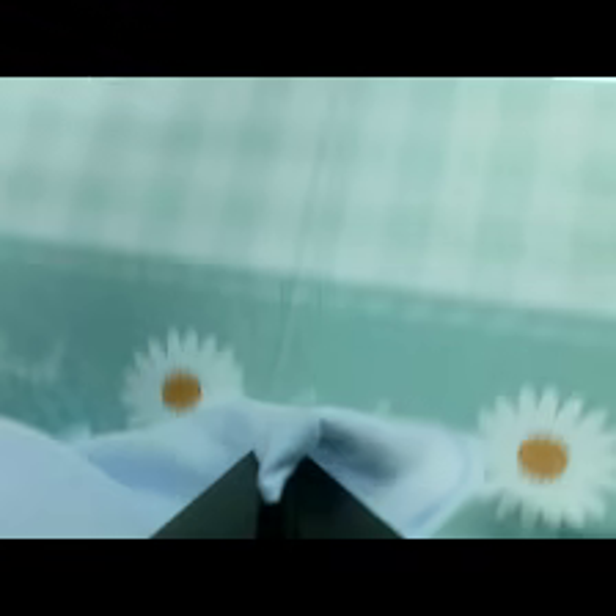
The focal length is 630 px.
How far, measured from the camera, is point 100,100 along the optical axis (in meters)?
0.642

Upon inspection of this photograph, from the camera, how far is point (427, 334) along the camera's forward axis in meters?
0.556

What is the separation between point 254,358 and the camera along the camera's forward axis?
0.576 metres

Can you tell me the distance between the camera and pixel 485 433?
0.532m

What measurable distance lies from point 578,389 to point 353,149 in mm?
292

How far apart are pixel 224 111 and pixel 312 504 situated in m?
0.543

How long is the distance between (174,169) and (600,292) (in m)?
0.403

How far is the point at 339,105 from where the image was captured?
604 mm

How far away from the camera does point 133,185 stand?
2.044 ft

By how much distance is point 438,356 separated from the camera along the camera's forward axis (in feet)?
1.808

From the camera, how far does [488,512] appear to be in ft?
1.710

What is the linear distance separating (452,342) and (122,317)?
30.6 cm

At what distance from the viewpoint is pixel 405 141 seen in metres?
0.587

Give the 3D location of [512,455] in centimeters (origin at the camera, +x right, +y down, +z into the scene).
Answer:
(20.4, 9.4, 52.5)

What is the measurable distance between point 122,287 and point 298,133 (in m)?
0.225

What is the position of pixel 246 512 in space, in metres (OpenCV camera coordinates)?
(-0.005, 0.040, 0.146)

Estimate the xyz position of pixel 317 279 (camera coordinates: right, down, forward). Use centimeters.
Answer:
(4.6, -5.9, 58.3)

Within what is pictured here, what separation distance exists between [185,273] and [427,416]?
25.7 centimetres
